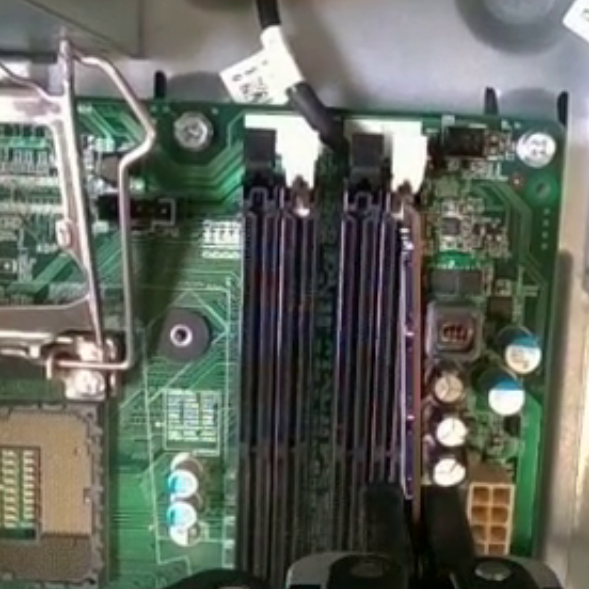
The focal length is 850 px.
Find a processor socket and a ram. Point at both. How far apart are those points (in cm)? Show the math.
Processor socket: at (7, 496), depth ~ 18.6 cm
Ram: at (415, 402), depth ~ 17.6 cm
Difference in the image plane ~ 9.3 cm
Depth difference = 18.6 - 17.6 = 1.0 cm
Distance = sqrt(difference in the image plane**2 + depth difference**2) = sqrt(9.3**2 + 1.0**2) = 9.4 cm
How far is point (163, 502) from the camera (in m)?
0.189
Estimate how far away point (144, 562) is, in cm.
19.1
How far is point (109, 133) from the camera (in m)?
0.172
